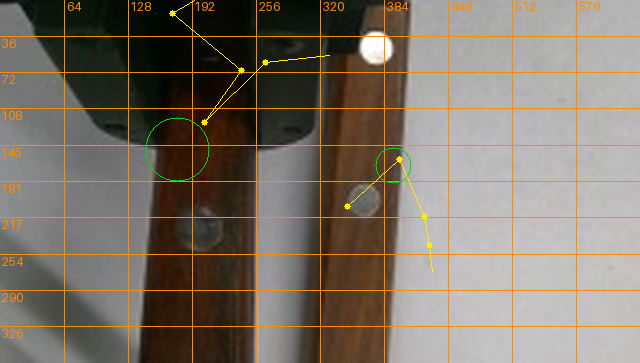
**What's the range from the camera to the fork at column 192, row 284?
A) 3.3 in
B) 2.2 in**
A)

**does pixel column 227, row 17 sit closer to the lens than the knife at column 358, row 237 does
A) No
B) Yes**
B)

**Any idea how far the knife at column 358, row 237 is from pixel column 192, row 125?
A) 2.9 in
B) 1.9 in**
B)

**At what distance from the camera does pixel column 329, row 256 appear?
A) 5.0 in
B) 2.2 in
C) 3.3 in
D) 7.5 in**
A)

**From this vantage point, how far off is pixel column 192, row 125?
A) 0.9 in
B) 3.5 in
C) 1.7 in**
B)

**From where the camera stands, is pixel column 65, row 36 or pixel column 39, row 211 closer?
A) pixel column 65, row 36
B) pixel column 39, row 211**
A)

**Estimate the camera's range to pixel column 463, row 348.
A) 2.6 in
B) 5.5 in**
B)

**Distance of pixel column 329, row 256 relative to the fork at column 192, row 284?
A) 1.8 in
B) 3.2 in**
A)

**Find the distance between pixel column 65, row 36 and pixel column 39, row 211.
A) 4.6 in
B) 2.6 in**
B)

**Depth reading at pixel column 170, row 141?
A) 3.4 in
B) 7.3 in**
A)

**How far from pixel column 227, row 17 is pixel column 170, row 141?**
0.7 in.

